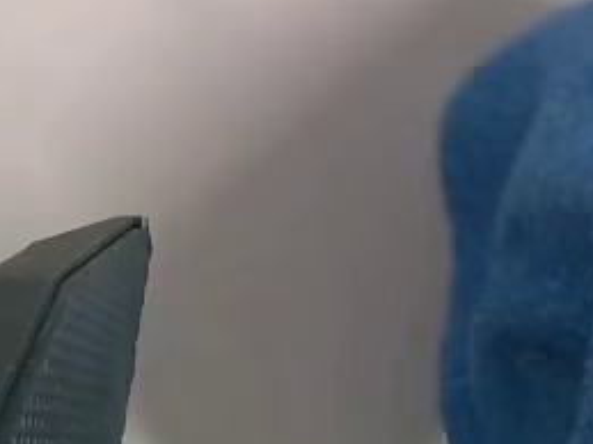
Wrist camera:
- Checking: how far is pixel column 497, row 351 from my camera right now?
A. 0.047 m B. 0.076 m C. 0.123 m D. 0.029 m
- C
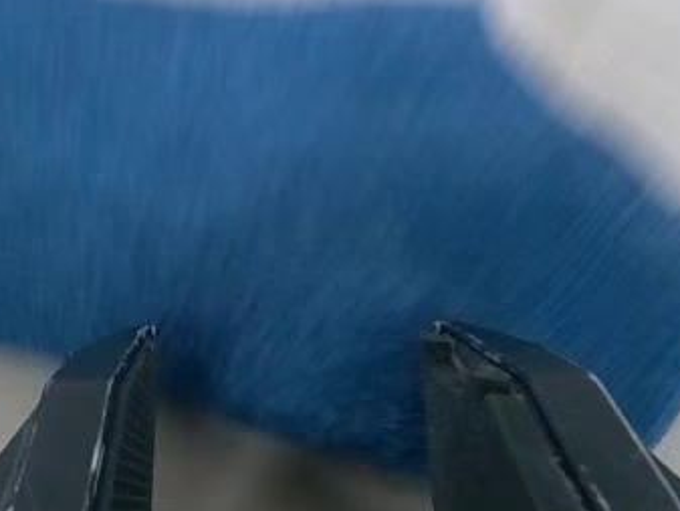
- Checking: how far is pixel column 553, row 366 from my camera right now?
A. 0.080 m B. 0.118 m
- A
